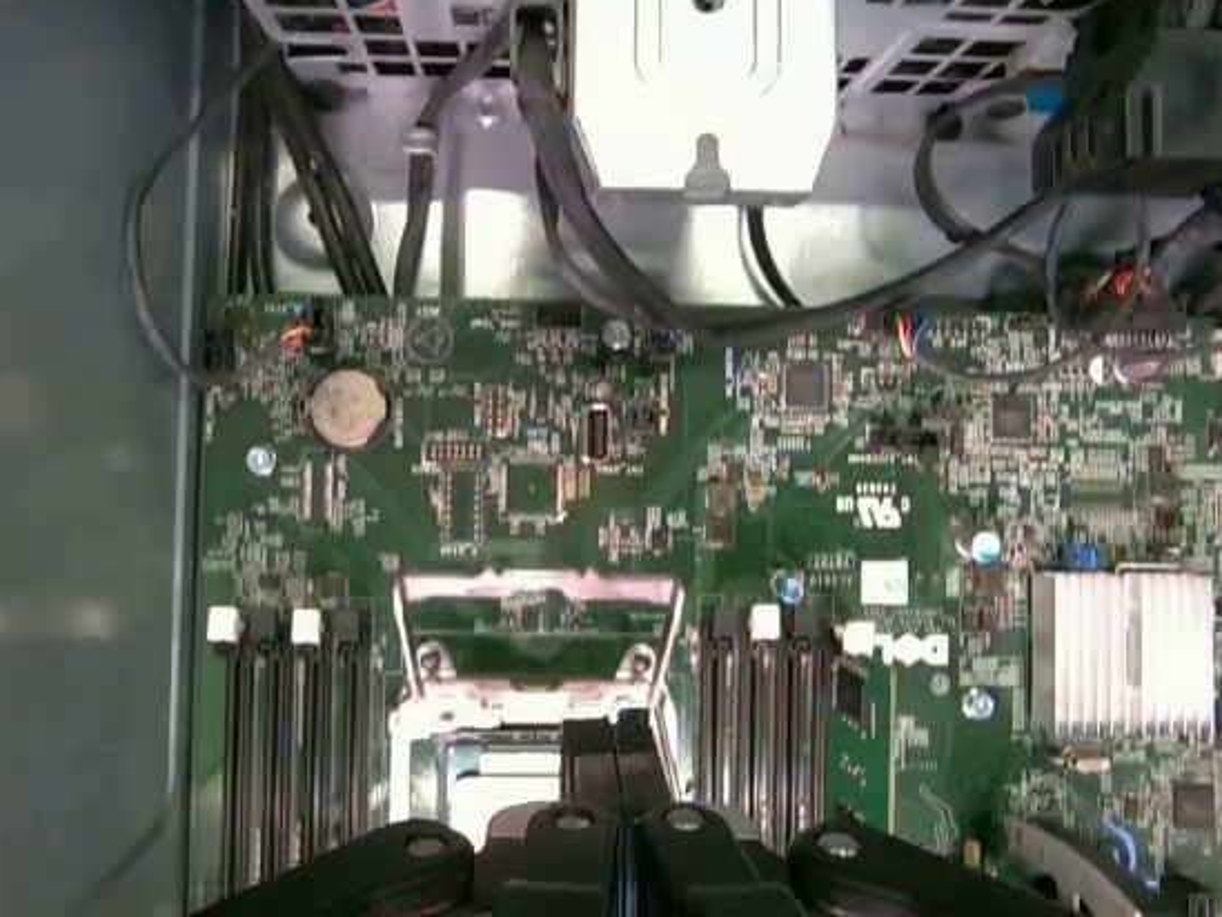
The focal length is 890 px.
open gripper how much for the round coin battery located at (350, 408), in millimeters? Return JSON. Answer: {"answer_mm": 21}
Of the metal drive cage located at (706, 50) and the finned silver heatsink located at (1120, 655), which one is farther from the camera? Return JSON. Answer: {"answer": "finned silver heatsink"}
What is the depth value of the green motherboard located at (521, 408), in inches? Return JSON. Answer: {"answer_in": 9.4}
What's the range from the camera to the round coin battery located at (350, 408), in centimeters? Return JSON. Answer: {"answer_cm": 23.1}
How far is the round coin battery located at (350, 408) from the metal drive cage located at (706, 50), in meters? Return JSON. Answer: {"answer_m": 0.126}
